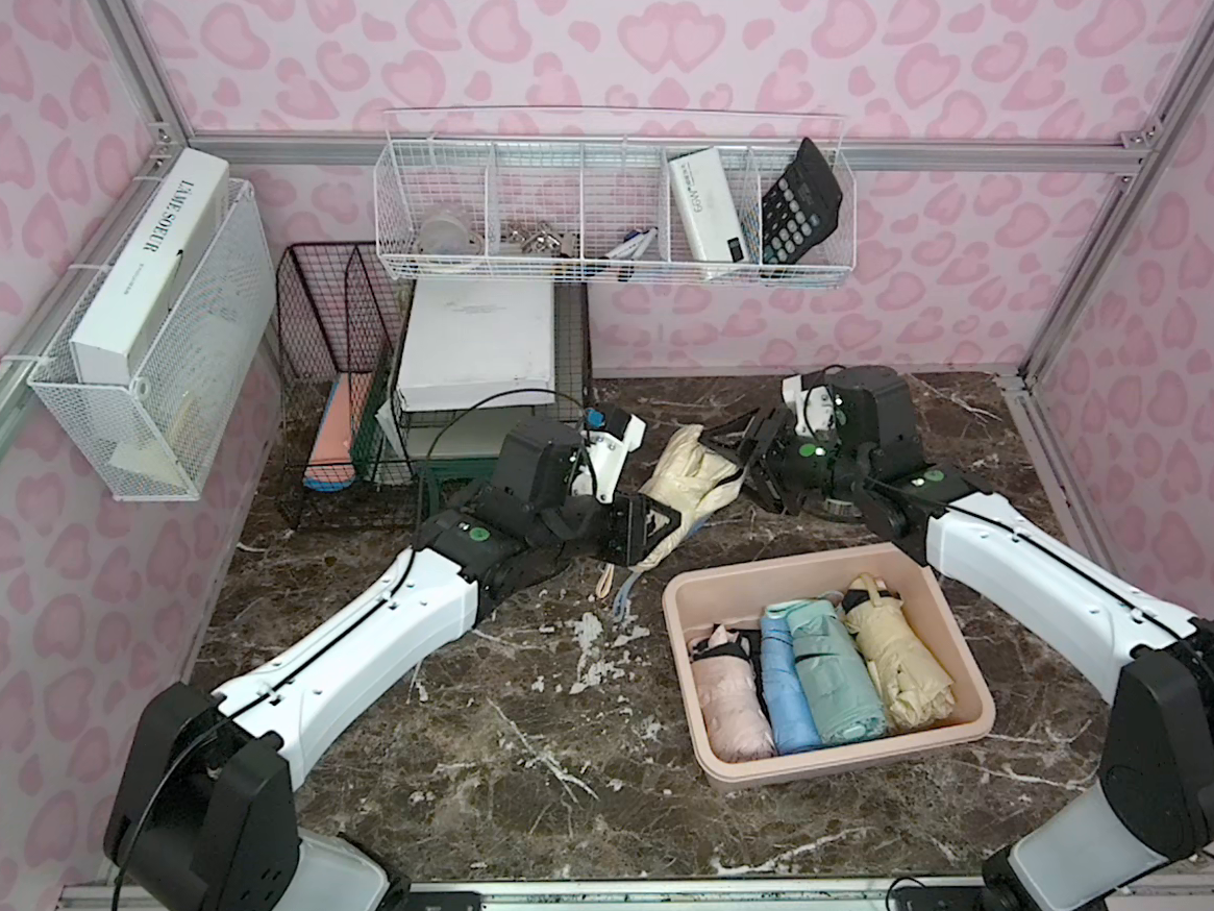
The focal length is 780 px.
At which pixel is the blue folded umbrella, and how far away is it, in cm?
(794, 730), 79.3 cm
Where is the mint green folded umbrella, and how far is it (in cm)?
(842, 702), 76.8 cm
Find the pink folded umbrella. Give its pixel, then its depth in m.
(738, 711), 0.816 m
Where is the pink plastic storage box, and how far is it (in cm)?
(808, 660), 82.1 cm
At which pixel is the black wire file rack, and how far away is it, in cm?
(366, 432), 107.6 cm
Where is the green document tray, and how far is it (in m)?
(474, 439), 0.626 m
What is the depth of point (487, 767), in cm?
85.5
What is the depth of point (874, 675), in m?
0.81
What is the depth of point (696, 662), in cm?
87.5
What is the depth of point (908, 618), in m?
0.86
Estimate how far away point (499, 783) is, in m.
0.84
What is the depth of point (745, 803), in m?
0.83
